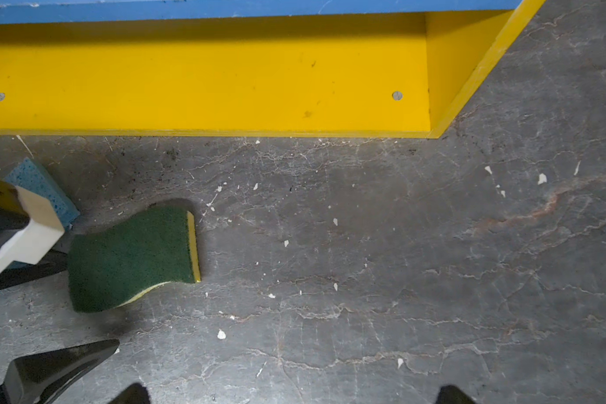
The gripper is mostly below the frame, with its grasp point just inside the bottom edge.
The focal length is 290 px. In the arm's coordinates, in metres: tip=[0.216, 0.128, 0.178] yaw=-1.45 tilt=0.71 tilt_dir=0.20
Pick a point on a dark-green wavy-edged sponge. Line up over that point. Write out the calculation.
Dark-green wavy-edged sponge: at (138, 255)
Where the gripper would land: (312, 342)
Gap right in the picture ~ -0.152 m
Gap up in the picture ~ 0.068 m
Picture right, in the arm's axes = (cos(yaw), sin(yaw)) = (cos(-1.45), sin(-1.45)) = (0.121, -0.993)
Picture up, in the arm's axes = (-sin(yaw), cos(yaw)) = (0.993, 0.121)
Move = gap right * picture right + gap up * picture up = -0.152 * (0.121, -0.993) + 0.068 * (0.993, 0.121) = (0.049, 0.159) m
Target = tip + move = (0.216, 0.128) + (0.049, 0.159) = (0.265, 0.287) m
Distance to move = sqrt(0.049**2 + 0.159**2) = 0.166 m
Lined up to begin with (within 0.02 m)? 0.166 >= 0.02, so no
